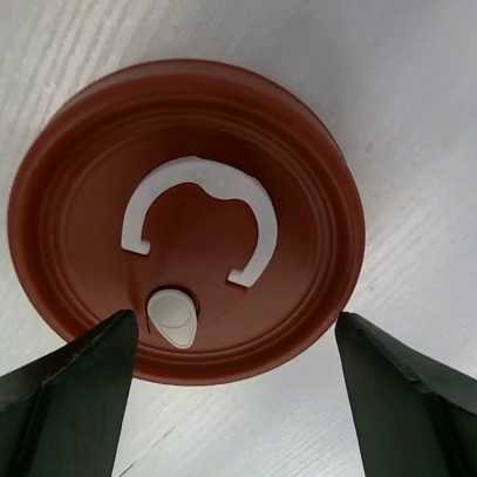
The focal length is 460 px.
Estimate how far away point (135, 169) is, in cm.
13.2
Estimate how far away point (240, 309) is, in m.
0.161
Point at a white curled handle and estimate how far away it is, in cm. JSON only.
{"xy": [218, 179], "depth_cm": 13.3}
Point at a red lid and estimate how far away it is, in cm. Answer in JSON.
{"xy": [151, 115], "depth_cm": 12.4}
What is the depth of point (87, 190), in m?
0.134
